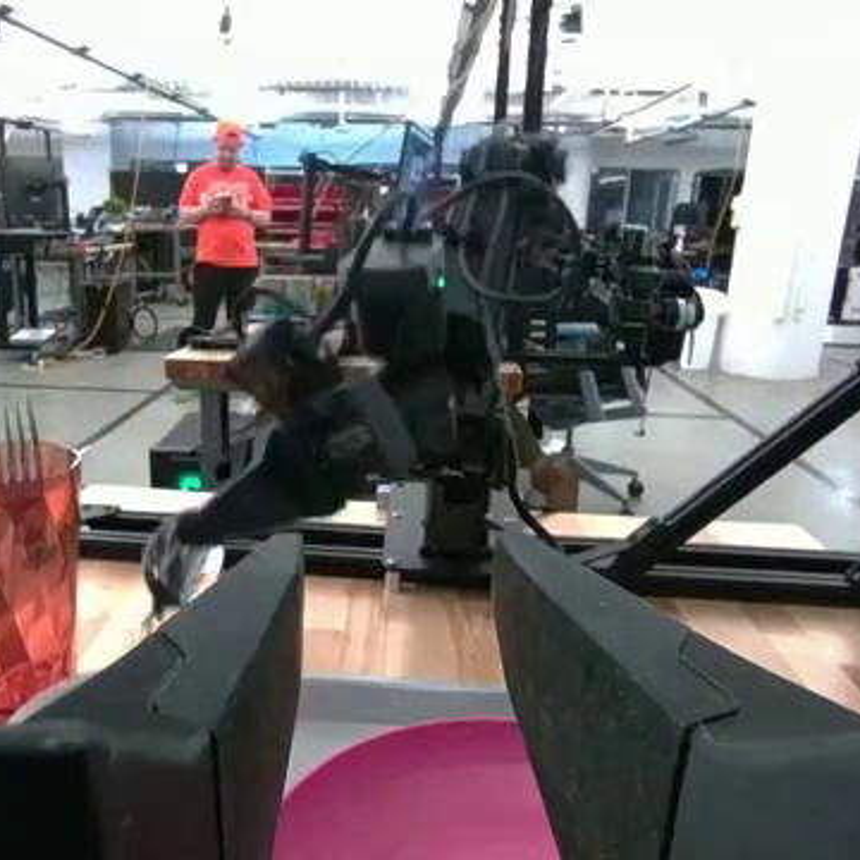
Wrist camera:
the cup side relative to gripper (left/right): left
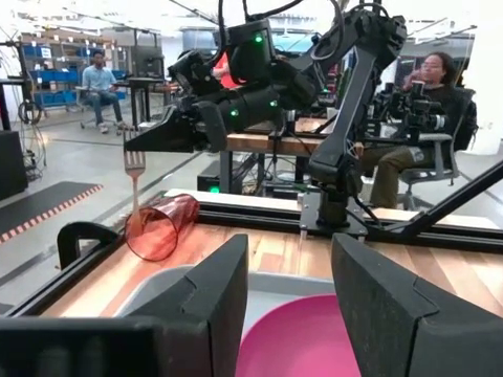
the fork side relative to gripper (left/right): left
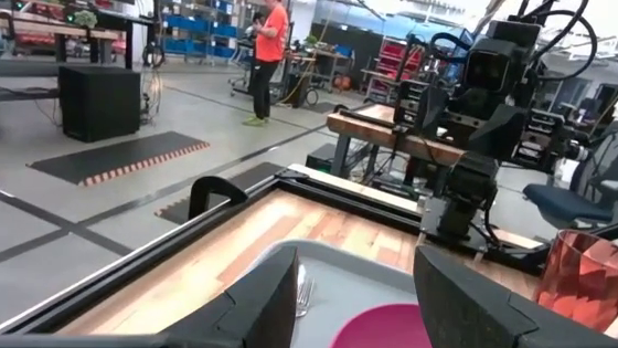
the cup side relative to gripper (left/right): right
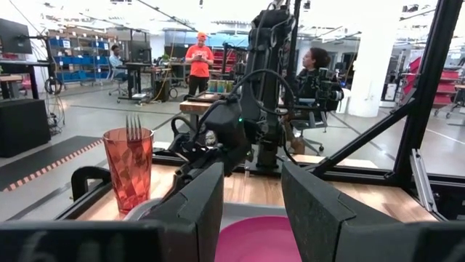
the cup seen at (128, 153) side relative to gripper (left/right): left
